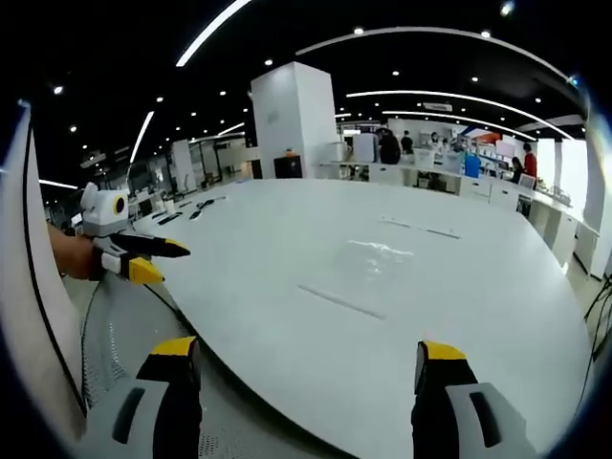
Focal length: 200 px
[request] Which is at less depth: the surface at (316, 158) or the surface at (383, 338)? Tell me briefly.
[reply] Closer: the surface at (383, 338)
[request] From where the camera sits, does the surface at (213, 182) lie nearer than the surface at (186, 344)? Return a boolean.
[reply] False
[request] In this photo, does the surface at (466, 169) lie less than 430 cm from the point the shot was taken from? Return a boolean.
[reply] True
